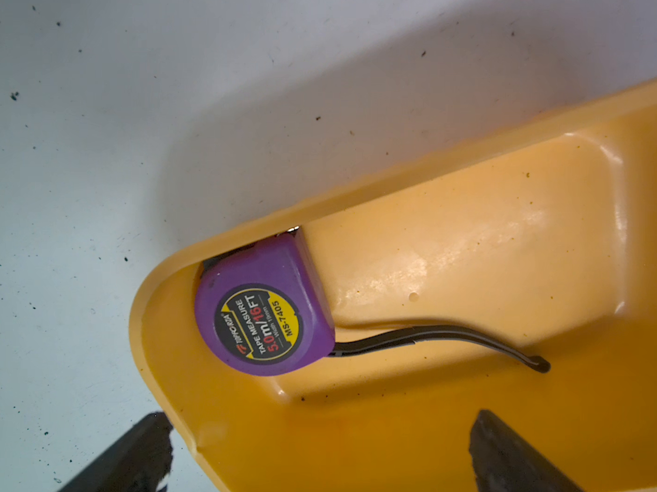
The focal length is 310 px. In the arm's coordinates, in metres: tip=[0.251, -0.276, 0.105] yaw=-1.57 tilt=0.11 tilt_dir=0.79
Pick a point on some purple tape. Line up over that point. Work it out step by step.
Purple tape: at (266, 312)
Spot straight below the gripper: (334, 273)
Offset right in the image ≈ -0.034 m
Offset up in the image ≈ -0.006 m
Image right, in the arm's axes = (cos(yaw), sin(yaw)) = (cos(-1.57), sin(-1.57)) = (0.001, -1.000)
Image up, in the arm's axes = (-sin(yaw), cos(yaw)) = (1.000, 0.001)
Move = offset right * image right + offset up * image up = -0.034 * (0.001, -1.000) + (-0.006) * (1.000, 0.001) = (-0.006, 0.034) m
Target = tip + move = (0.251, -0.276) + (-0.006, 0.034) = (0.245, -0.242) m
Length of the move = sqrt((-0.006)^2 + 0.034^2) = 0.035 m
Lined up before moving (within 0.02 m)? 0.035 >= 0.02, so no
